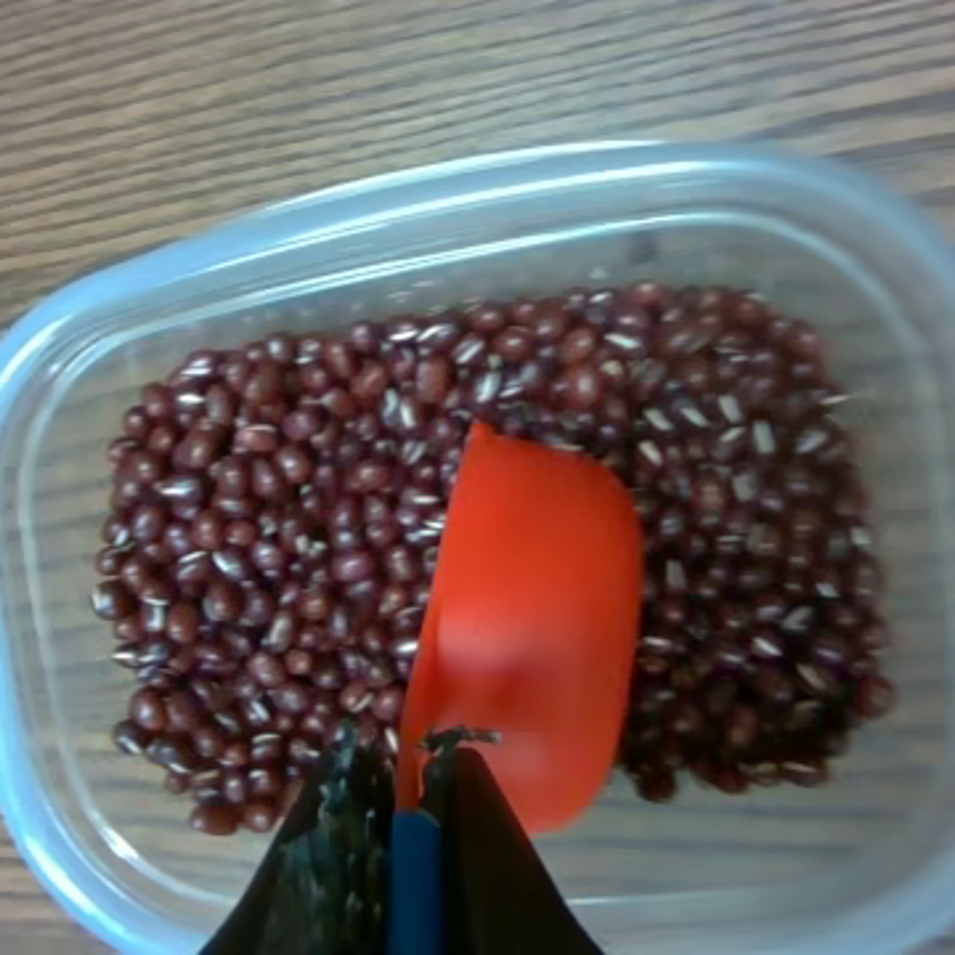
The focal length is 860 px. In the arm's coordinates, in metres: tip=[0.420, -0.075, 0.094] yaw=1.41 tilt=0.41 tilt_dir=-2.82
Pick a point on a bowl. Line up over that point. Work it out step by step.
Bowl: pixel (762, 226)
Where the gripper would land: (456, 727)
Gap right in the image ≈ 0.040 m
Gap up in the image ≈ 0.067 m
Image right, in the arm's axes = (cos(yaw), sin(yaw)) = (cos(1.41), sin(1.41)) = (0.160, 0.987)
Image up, in the arm's axes = (-sin(yaw), cos(yaw)) = (-0.987, 0.160)
Move = gap right × image right + gap up × image up = 0.040 × (0.160, 0.987) + 0.067 × (-0.987, 0.160) = (-0.060, 0.050) m
Goal = tip + move = (0.420, -0.075) + (-0.060, 0.050) = (0.360, -0.025) m
Distance to move = √((-0.060)² + 0.050²) = 0.078 m
Lined up before the move (within 0.02 m)? 0.078 ≥ 0.02, so no
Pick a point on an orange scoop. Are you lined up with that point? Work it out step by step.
Orange scoop: pixel (526, 648)
Where the gripper would land: (456, 727)
Gap right in the image ≈ 0.009 m
Gap up in the image ≈ 0.009 m
Image right, in the arm's axes = (cos(yaw), sin(yaw)) = (cos(1.41), sin(1.41)) = (0.160, 0.987)
Image up, in the arm's axes = (-sin(yaw), cos(yaw)) = (-0.987, 0.160)
Move = gap right × image right + gap up × image up = 0.009 × (0.160, 0.987) + 0.009 × (-0.987, 0.160) = (-0.007, 0.010) m
Goal = tip + move = (0.420, -0.075) + (-0.007, 0.010) = (0.413, -0.065) m
Distance to move = √((-0.007)² + 0.010²) = 0.012 m
Lined up (within 0.02 m)? 0.012 < 0.02, so yes
